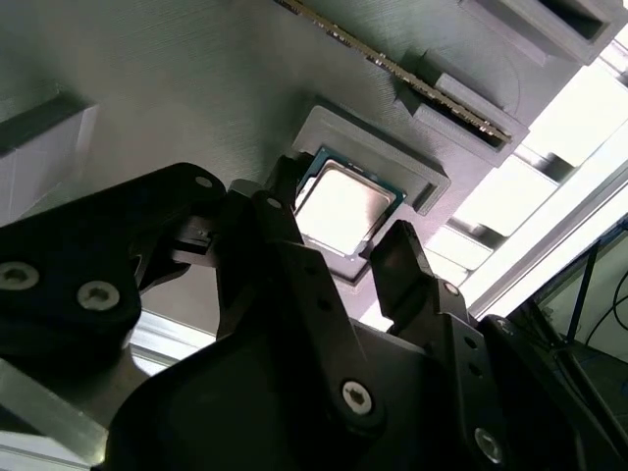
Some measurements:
Checking: how far is point x=502, y=46 from my camera right now?
about 12.7 centimetres
Camera distance of point x=341, y=264?
about 16.7 centimetres
From the camera's point of view, which is nearer: point x=536, y=317 or point x=121, y=78?
point x=121, y=78
What's the z-distance of point x=331, y=123 from the camera?
about 13.1 centimetres
What distance is point x=340, y=115 from the camera at?
about 13.2 centimetres
Estimate the camera's range to point x=128, y=16.
about 12.3 centimetres
